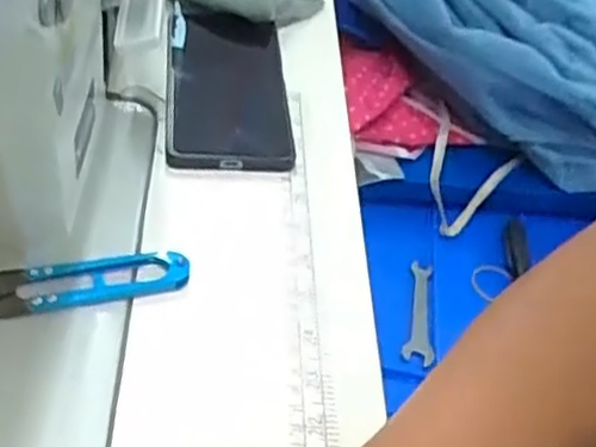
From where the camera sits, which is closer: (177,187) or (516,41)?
(177,187)

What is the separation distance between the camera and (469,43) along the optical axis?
861 millimetres

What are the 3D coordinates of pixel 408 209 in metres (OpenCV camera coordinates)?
(0.120, -0.015, 0.887)

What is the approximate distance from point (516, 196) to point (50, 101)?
0.64m

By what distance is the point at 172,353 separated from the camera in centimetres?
47.5

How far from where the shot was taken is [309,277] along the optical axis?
1.358 ft

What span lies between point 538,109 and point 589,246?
52.3 cm

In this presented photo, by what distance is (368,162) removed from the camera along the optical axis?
2.842 feet

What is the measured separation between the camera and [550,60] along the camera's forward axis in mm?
864

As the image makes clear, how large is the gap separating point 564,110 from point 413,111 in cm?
16.5

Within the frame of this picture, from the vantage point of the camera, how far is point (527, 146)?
2.891ft

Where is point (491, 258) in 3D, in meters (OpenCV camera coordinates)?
(0.215, 0.039, 0.904)

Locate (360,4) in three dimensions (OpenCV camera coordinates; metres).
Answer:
(0.073, -0.259, 0.968)

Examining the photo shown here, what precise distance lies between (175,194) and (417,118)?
50.8 cm

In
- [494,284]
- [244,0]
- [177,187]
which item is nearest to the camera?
[177,187]

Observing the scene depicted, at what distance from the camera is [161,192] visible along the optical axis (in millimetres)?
470

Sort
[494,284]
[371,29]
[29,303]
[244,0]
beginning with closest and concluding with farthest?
[29,303] < [244,0] < [494,284] < [371,29]

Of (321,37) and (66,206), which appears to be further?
(321,37)

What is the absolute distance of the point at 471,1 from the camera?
2.894 feet

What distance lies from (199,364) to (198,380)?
0.034ft

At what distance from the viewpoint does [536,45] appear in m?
0.87

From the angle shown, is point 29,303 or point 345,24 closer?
point 29,303

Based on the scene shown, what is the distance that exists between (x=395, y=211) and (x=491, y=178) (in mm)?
113
